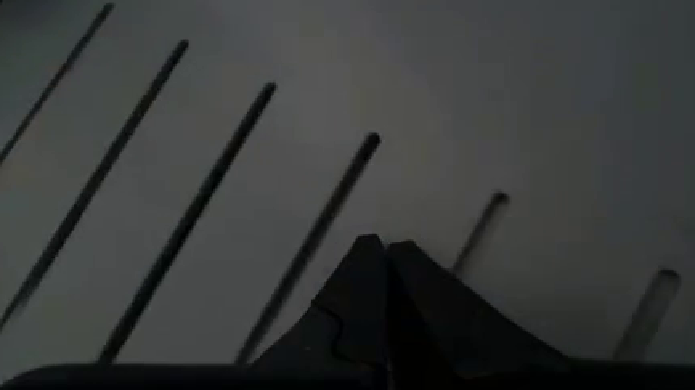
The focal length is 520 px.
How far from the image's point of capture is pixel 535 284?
10.2 centimetres

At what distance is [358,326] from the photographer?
0.225 feet

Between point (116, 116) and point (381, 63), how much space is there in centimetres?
8.2

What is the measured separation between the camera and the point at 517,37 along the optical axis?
0.115 meters

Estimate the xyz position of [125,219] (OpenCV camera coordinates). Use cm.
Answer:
(-6.0, 0.7, 13.9)

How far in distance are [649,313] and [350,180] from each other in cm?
6.4

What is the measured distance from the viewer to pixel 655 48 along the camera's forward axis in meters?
0.105

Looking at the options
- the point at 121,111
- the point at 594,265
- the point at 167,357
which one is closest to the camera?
the point at 594,265

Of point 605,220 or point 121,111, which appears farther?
point 121,111

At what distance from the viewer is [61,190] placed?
151mm

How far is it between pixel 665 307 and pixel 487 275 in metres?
0.031

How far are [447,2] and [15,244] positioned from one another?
0.141 metres

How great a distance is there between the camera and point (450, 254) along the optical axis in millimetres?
107

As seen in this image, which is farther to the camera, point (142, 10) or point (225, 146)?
point (142, 10)

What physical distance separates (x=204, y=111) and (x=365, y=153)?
0.160 ft

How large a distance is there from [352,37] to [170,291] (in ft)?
0.255

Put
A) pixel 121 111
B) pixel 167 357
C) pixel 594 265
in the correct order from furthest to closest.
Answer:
pixel 121 111, pixel 167 357, pixel 594 265

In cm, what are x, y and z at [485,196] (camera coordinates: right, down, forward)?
(2.8, 0.0, 10.8)

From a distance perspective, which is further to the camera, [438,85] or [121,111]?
[121,111]

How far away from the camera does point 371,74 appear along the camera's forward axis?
0.124 meters

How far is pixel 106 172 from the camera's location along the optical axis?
14.7 centimetres

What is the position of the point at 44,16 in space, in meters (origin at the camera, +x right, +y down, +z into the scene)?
(-0.110, -0.065, 0.181)

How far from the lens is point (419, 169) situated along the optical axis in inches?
4.49
